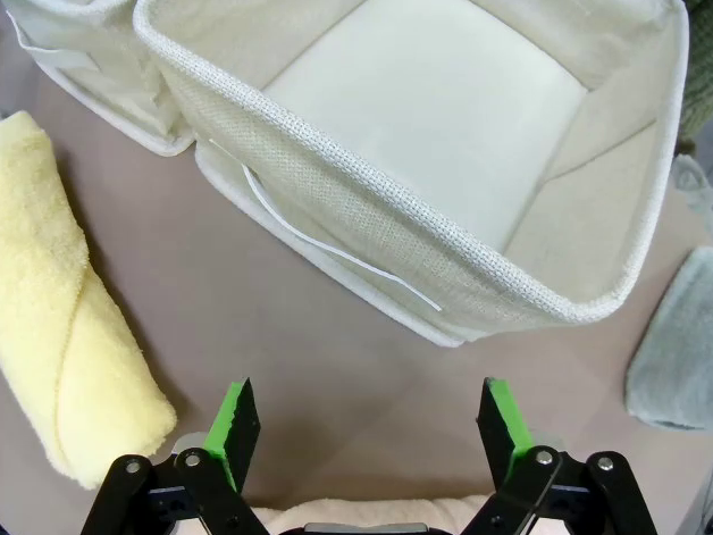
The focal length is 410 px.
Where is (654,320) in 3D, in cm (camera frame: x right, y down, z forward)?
(24.6, 4.3, 27.6)

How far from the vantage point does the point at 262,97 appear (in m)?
0.11

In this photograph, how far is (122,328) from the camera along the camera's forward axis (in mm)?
200

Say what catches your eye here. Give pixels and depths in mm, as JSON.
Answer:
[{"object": "grey-blue towel", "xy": [682, 359], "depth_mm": 221}]

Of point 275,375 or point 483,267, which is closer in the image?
point 483,267

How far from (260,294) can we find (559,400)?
8.64 inches

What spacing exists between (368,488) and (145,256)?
20.7 cm

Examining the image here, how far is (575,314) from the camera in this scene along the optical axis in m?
0.11

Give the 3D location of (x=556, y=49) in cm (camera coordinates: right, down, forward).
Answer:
(17.6, -19.3, 29.8)

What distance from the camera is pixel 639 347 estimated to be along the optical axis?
278 mm

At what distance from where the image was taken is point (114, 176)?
0.25 metres

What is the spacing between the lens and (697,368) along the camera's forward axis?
0.662ft

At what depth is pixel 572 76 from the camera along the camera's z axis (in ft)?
1.02

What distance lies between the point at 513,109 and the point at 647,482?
0.34 metres

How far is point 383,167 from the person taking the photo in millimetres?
269

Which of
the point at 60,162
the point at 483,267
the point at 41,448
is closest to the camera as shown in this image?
the point at 483,267

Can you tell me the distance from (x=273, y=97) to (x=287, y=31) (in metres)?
0.05

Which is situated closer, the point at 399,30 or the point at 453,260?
the point at 453,260
